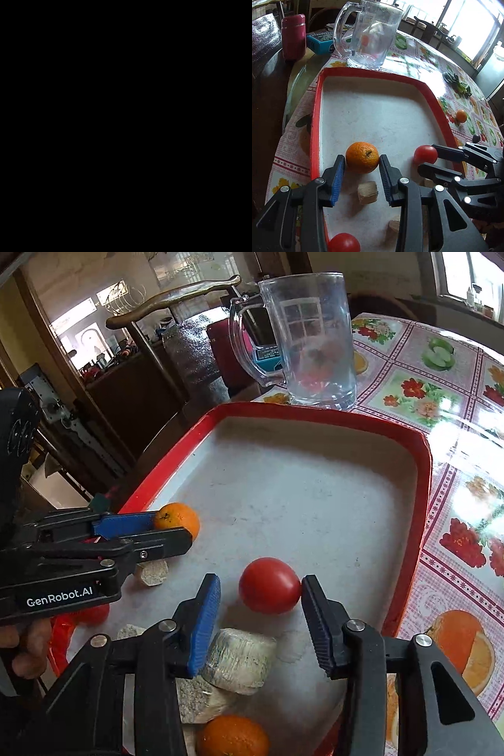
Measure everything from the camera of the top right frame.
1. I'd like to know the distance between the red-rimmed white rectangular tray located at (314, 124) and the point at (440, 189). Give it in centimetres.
12.6 centimetres
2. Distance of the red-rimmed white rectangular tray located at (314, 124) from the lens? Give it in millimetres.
109 millimetres
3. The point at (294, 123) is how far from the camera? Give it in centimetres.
12.7 centimetres
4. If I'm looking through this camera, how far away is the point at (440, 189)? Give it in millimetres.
67 millimetres
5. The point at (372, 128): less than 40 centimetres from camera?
yes
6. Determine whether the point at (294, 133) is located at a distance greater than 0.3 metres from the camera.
no
